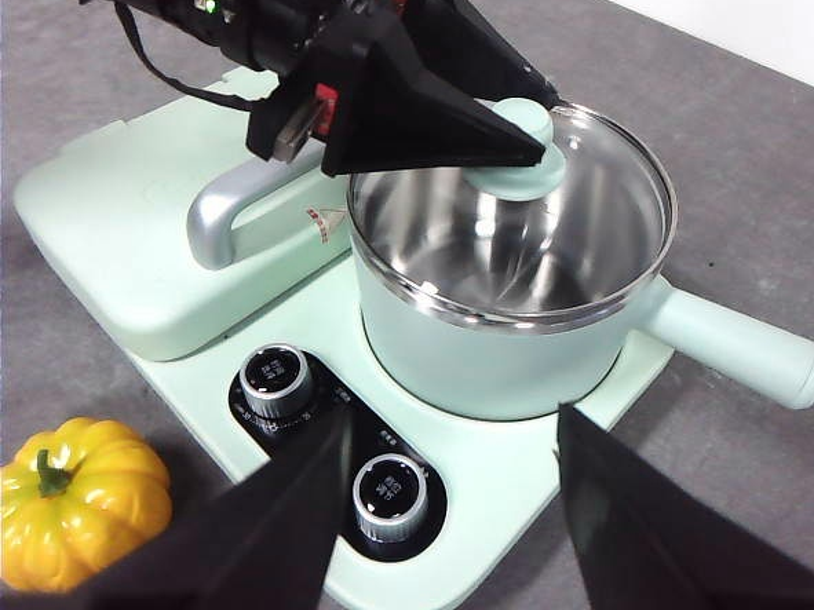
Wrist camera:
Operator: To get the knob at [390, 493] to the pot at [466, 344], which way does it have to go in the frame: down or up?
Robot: up
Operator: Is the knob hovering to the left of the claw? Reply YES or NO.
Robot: YES
